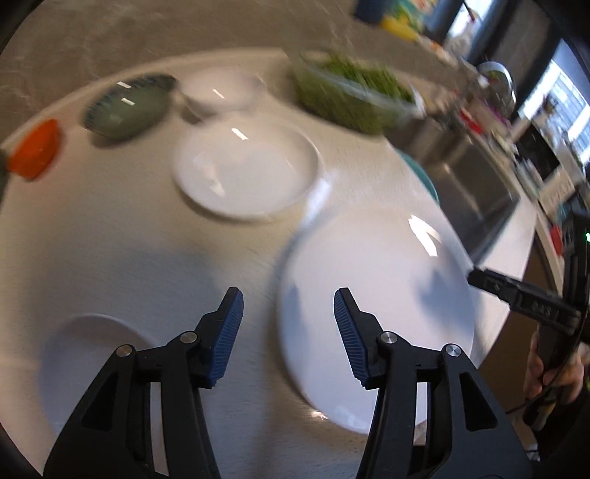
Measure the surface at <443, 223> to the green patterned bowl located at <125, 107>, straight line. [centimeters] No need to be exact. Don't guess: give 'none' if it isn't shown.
That's roughly 49 centimeters.
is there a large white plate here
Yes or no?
yes
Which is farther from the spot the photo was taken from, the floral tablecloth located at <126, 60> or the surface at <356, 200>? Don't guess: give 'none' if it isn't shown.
none
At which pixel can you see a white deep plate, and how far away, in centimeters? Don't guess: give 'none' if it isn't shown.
<247, 170>, 23 centimeters
